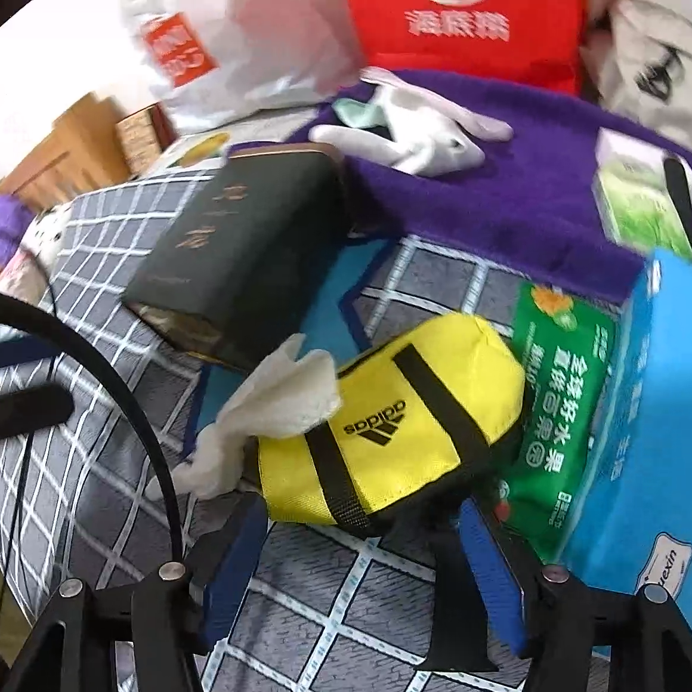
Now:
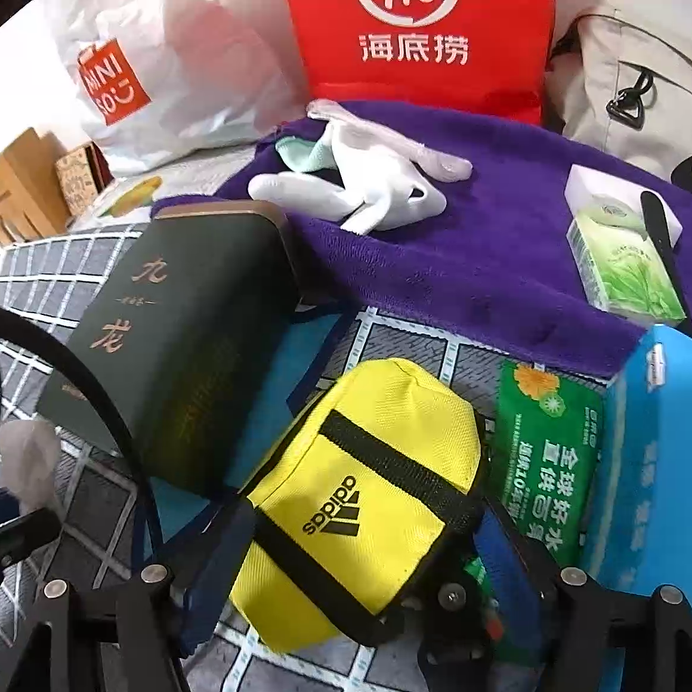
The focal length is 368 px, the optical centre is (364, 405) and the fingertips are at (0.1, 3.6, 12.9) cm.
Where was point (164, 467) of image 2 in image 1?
[231, 350]
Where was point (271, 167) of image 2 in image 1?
[330, 121]
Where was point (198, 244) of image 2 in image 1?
[270, 175]
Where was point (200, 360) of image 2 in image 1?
[264, 267]
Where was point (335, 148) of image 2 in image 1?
[387, 108]
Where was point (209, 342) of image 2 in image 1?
[273, 254]
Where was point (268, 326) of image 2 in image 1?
[324, 246]
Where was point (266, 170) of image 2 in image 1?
[327, 123]
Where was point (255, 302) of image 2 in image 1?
[314, 225]
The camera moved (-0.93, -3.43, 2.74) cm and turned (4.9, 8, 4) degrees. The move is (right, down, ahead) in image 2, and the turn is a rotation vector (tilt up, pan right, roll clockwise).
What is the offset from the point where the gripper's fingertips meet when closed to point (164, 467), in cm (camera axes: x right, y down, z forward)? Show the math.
In image 1: (231, 350)
Lens distortion: too large to triangulate
Estimated depth ≈ 11.4 cm
Right of the camera ≈ -7.0 cm
Down from the camera ≈ 2.2 cm
Offset = (right, down, depth) − fingertips = (-7.0, 2.2, 11.4) − (0.1, 3.6, 12.9) = (-7.1, -1.4, -1.5) cm
Is that point where the fingertips would close? no
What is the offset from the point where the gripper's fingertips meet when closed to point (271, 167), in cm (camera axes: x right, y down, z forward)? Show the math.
In image 1: (330, 121)
Lens distortion: too large to triangulate
Estimated depth ≈ 21.4 cm
Right of the camera ≈ -6.6 cm
Down from the camera ≈ -16.8 cm
Offset = (right, down, depth) − fingertips = (-6.6, -16.8, 21.4) − (0.1, 3.6, 12.9) = (-6.7, -20.4, 8.5) cm
Is that point where the fingertips would close? no
